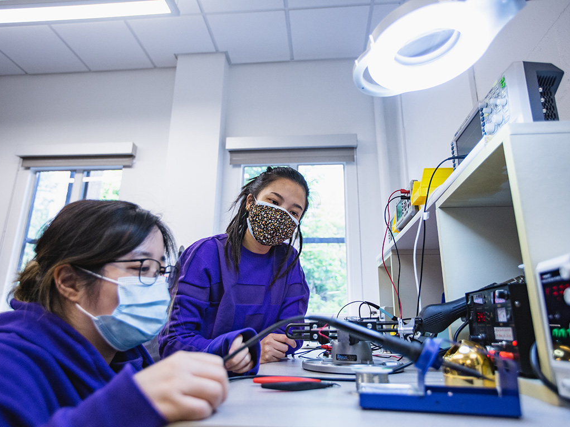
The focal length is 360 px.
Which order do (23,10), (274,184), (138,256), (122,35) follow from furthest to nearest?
(122,35) → (23,10) → (274,184) → (138,256)

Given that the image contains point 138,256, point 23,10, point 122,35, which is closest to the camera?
point 138,256

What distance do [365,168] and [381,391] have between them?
2.45 metres

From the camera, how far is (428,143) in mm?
2049

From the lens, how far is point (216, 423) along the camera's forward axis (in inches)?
13.4

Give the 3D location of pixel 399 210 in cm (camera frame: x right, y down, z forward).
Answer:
(52, -1, 165)

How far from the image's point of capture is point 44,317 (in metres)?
0.58

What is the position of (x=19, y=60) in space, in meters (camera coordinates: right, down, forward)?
(-2.23, -1.28, 3.05)

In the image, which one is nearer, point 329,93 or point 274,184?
point 274,184

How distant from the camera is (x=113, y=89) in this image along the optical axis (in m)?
3.12

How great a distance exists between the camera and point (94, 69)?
315cm

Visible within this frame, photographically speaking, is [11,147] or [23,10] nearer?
[23,10]

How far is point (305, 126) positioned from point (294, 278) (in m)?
1.81

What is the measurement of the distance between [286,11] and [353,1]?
46cm

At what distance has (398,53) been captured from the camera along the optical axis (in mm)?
791

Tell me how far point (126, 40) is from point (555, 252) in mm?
3131

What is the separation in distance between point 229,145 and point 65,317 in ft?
7.31

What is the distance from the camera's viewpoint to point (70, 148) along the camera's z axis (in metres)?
2.90

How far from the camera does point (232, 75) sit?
3.05 m

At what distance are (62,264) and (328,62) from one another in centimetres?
280

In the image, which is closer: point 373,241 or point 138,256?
point 138,256

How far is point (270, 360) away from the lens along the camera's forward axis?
101cm

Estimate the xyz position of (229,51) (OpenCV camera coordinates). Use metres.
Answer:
(-0.45, -1.30, 2.91)
